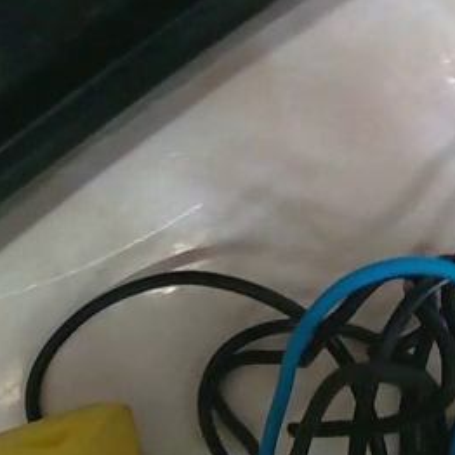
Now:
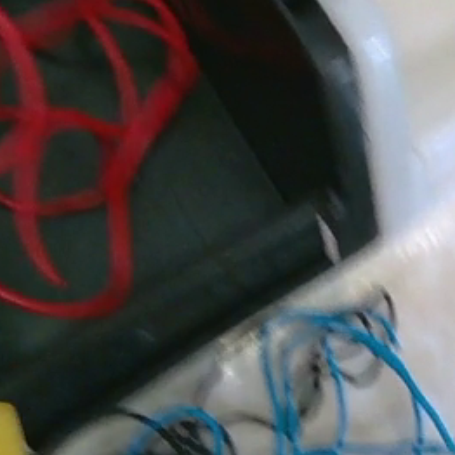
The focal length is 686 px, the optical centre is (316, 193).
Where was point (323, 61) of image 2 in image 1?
out of view
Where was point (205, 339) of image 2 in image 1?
[69, 114]
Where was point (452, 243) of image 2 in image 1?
out of view
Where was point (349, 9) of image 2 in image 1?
out of view
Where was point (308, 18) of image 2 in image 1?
out of view
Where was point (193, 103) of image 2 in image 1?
out of view
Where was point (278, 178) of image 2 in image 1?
out of view
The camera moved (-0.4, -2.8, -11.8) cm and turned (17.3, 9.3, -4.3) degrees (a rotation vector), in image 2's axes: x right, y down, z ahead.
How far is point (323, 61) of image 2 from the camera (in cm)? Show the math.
In image 1: out of view, so can't triangulate
Depth ≈ 14.9 cm
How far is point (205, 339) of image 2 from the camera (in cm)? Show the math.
In image 1: (69, 114)
Lens distortion: small
Without the rotation = (69, 114) rotated by (-17.3, -9.3, 4.3) degrees = (-70, 301)
Disparity in x = -70 - 205 = -275 px
Pixels from centre = -70 - 316 = -386 px
Depth = (focal length × move right - pixels from centre × move ahead) / disparity = (686 × (-0.4) - (-386) × (-11.8)) / (-275) = (-274.4 - 4554.8) / (-275) = -4829.2 / (-275) = 17.6 cm
